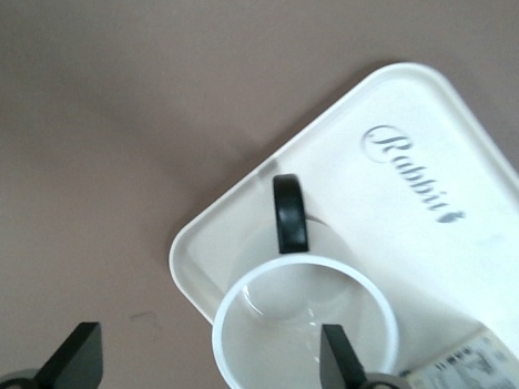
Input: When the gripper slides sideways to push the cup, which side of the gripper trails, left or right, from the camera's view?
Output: left
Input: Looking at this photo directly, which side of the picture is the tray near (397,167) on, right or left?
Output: right
